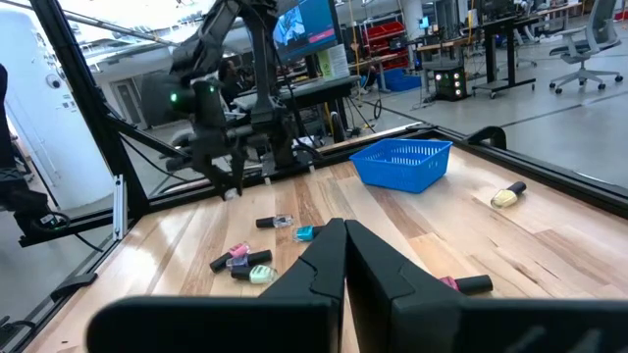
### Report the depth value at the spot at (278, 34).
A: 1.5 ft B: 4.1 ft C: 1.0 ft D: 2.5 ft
B: 4.1 ft

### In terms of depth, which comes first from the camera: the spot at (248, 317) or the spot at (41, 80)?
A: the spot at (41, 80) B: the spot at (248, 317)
B: the spot at (248, 317)

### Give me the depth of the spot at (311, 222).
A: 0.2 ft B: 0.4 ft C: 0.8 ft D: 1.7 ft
D: 1.7 ft

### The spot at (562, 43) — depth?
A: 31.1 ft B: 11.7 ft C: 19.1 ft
B: 11.7 ft

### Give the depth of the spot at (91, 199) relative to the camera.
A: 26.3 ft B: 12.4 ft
B: 12.4 ft

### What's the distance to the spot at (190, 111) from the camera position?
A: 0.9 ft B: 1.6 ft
B: 1.6 ft

